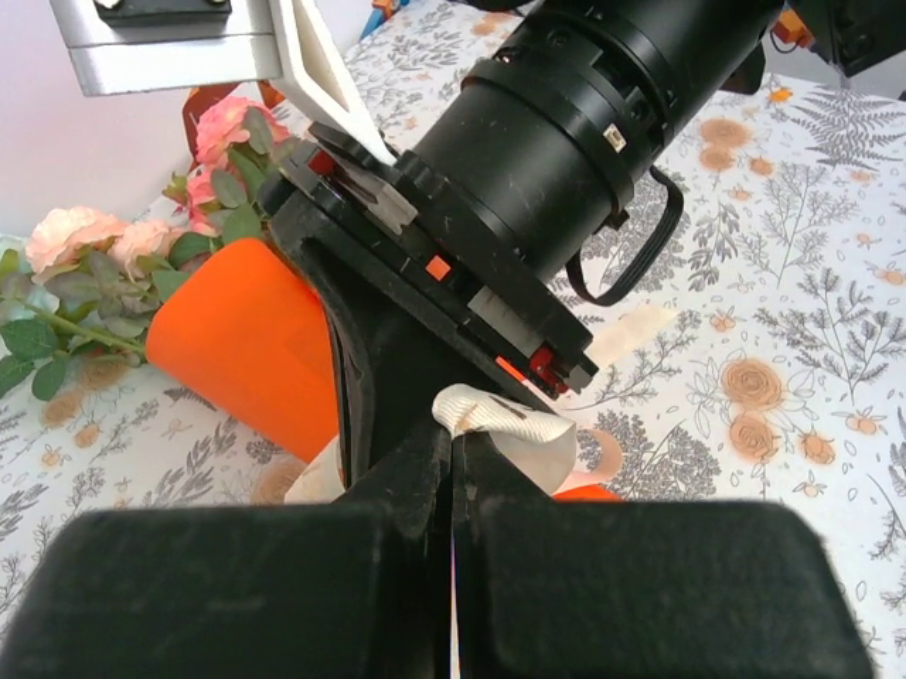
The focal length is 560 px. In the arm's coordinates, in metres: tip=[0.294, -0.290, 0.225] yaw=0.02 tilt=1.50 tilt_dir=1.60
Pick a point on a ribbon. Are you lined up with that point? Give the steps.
Ribbon: pixel (499, 418)
Where the gripper would land, going straight down: (495, 588)
Offset right in the picture ≈ 0.014 m
Offset up in the picture ≈ -0.014 m, after correcting for the viewing angle (in raw pixels, the point is above the landing spot)
Picture right, in the arm's axes = (cos(yaw), sin(yaw)) = (cos(0.02), sin(0.02)) = (1.000, 0.020)
Picture up, in the arm's axes = (-sin(yaw), cos(yaw)) = (-0.020, 1.000)
Move = offset right × picture right + offset up × picture up = 0.014 × (1.000, 0.020) + (-0.014) × (-0.020, 1.000) = (0.014, -0.014) m
Target = tip + move = (0.294, -0.290) + (0.014, -0.014) = (0.308, -0.304) m
Distance to move = √(0.014² + (-0.014)²) = 0.01980 m
Lined up (within 0.02 m)? 0.01980 < 0.02, so yes
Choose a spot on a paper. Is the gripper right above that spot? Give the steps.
Paper: pixel (241, 347)
Where the gripper would land, going straight down: (495, 588)
Offset right in the picture ≈ -0.143 m
Offset up in the picture ≈ 0.117 m
Picture right, in the arm's axes = (cos(yaw), sin(yaw)) = (cos(0.02), sin(0.02)) = (1.000, 0.020)
Picture up, in the arm's axes = (-sin(yaw), cos(yaw)) = (-0.020, 1.000)
Move = offset right × picture right + offset up × picture up = -0.143 × (1.000, 0.020) + 0.117 × (-0.020, 1.000) = (-0.145, 0.114) m
Target = tip + move = (0.294, -0.290) + (-0.145, 0.114) = (0.149, -0.176) m
Distance to move = √((-0.145)² + 0.114²) = 0.184 m
Lined up (within 0.02 m)? 0.184 ≥ 0.02, so no
